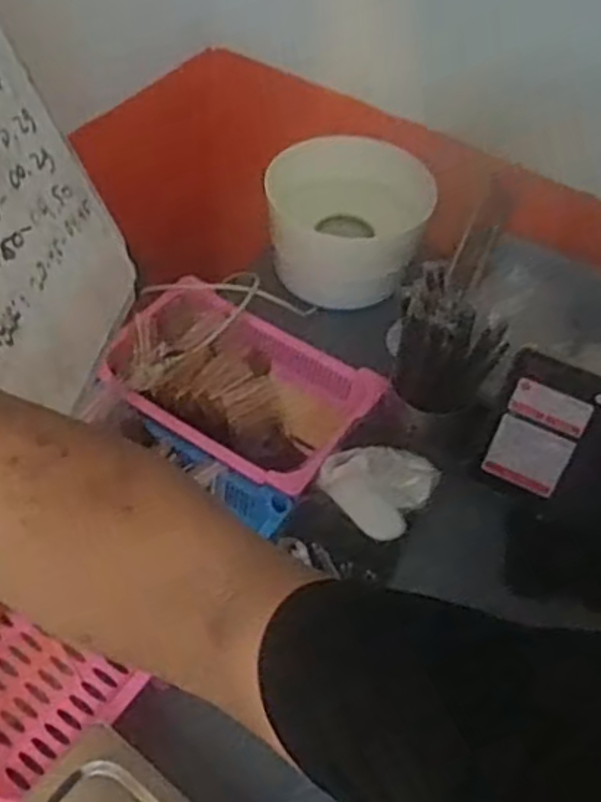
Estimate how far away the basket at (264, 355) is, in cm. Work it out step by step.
Edges: (122, 328), (338, 444)
Real span: about 28.4 cm
Apparent span = sqrt((338 - 122)^2 + (444 - 328)^2) = 245 px
Focal length: about 830 px
Depth = focal length * real span / apparent span = 830 * 28.4 / 245 = 96.2 cm
